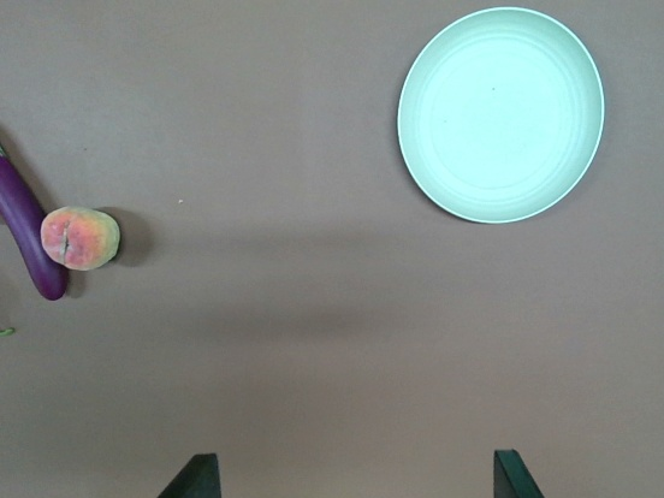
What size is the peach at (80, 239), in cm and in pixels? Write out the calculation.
True size ≈ 7.2 cm
Edges: (80, 207), (80, 270)
Size in the image = 270 − 207 = 63 px
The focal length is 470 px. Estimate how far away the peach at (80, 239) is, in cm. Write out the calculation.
Distance = focal length × true size / size in the image = 470 × 7.2 / 63 = 53.7 cm
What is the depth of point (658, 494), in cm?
65.2
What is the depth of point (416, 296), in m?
0.591
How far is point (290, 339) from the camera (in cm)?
61.4
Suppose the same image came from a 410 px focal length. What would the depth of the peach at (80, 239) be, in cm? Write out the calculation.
Distance = focal length × true size / size in the image = 410 × 7.2 / 63 = 46.9 cm
